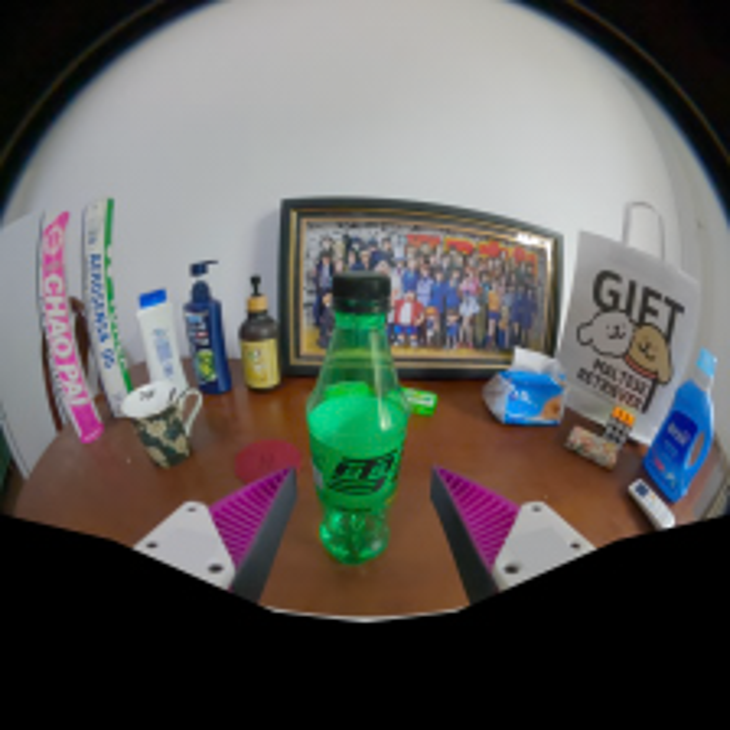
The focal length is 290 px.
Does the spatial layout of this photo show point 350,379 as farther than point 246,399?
No

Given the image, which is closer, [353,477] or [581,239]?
[353,477]

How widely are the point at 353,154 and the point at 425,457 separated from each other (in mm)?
585

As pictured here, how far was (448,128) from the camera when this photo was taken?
0.450 metres

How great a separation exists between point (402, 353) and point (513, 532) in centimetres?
49.4

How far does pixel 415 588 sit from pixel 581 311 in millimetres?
532

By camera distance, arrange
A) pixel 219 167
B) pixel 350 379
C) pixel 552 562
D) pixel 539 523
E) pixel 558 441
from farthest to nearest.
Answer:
pixel 219 167
pixel 558 441
pixel 350 379
pixel 539 523
pixel 552 562

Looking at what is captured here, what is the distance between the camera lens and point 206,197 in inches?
19.15

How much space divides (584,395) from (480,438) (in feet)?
0.881

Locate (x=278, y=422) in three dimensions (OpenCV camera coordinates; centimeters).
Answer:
(-13.6, 9.1, 42.8)

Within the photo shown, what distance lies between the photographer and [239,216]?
0.516 m

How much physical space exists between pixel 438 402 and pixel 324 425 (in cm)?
37.7

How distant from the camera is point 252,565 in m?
0.073

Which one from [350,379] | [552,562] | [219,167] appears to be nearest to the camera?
[552,562]

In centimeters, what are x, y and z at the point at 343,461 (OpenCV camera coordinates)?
(-1.2, 5.6, 15.7)

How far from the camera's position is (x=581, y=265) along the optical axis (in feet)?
1.315

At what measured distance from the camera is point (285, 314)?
52.3cm

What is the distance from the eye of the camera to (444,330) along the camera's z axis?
1.823ft

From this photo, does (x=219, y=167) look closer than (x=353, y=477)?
No

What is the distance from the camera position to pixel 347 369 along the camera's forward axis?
0.495ft

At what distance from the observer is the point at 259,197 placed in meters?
0.503

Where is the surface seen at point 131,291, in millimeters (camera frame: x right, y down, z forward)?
(-633, -196, 553)

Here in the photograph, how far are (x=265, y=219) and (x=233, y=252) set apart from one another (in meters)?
0.103
